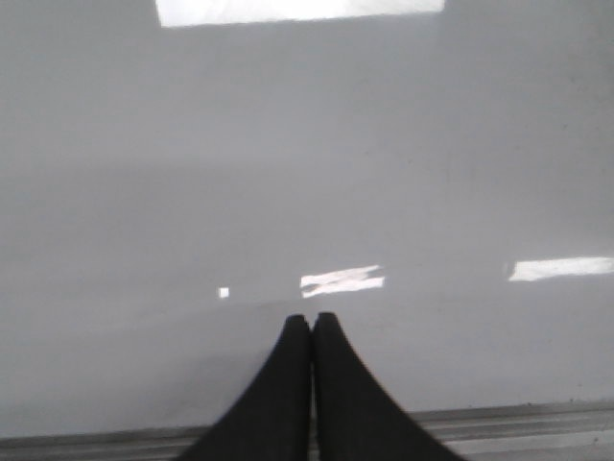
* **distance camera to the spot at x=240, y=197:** 16.1 cm
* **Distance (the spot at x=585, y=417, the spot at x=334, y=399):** 11.8 cm
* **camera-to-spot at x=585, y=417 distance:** 15.2 cm
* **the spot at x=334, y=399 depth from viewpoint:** 7.7 cm
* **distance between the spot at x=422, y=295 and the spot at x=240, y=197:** 7.2 cm
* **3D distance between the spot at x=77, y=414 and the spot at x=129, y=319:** 3.2 cm
